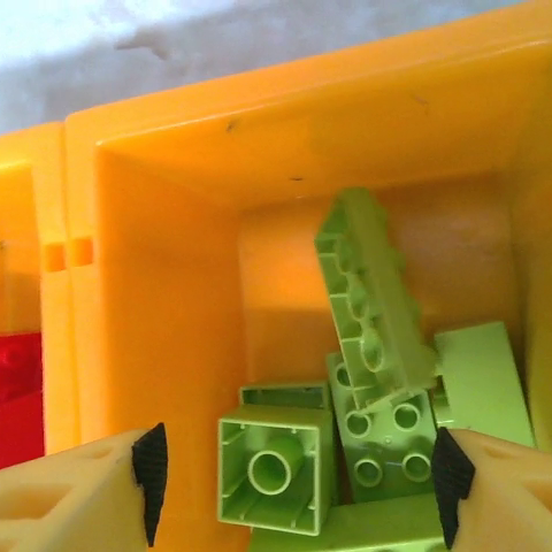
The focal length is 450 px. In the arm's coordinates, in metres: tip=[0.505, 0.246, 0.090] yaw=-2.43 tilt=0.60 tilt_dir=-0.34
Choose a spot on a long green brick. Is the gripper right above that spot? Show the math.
Long green brick: pixel (389, 357)
Where the gripper would land: (350, 401)
Gap right in the picture ≈ 0.013 m
Gap up in the picture ≈ 0.015 m
Picture right, in the arm's axes = (cos(yaw), sin(yaw)) = (cos(-2.43), sin(-2.43)) = (-0.757, -0.653)
Picture up, in the arm's axes = (-sin(yaw), cos(yaw)) = (0.653, -0.757)
Move = gap right · picture right + gap up · picture up = 0.013 · (-0.757, -0.653) + 0.015 · (0.653, -0.757) = (0.000, -0.020) m
Goal = tip + move = (0.505, 0.246) + (0.000, -0.020) = (0.505, 0.226) m
Length of the move = √(0.000² + (-0.020)²) = 0.02000 m
Lined up (within 0.02 m)? 0.02000 ≥ 0.02, so no
